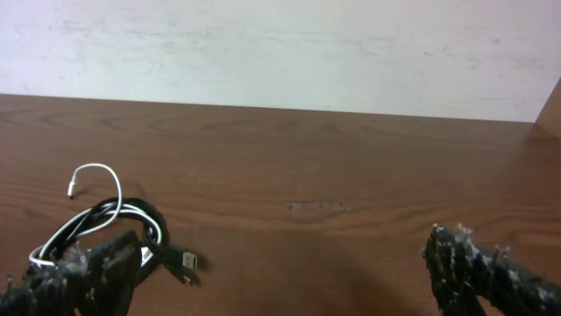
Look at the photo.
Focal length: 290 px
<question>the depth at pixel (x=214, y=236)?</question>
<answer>It's about 0.308 m away.</answer>
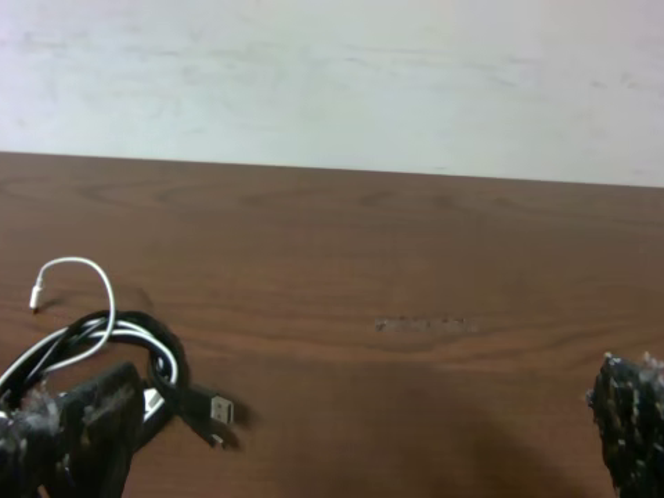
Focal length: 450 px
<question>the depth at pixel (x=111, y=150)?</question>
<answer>It's about 0.617 m away.</answer>
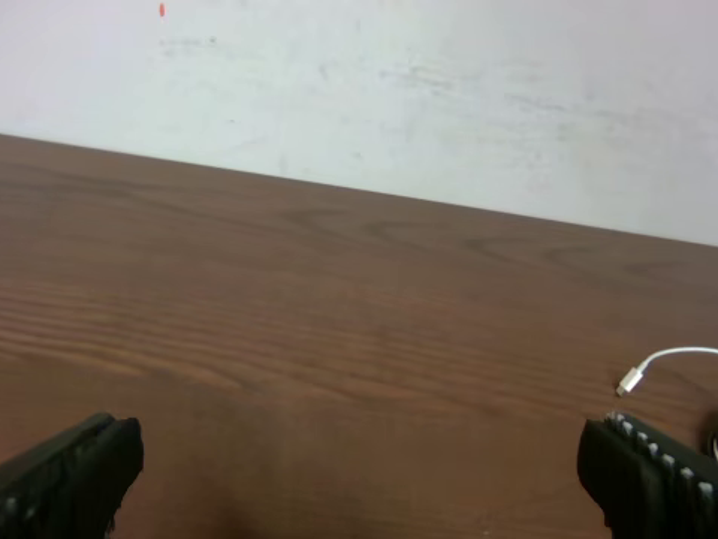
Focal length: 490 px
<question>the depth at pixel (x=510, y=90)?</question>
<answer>It's about 0.542 m away.</answer>
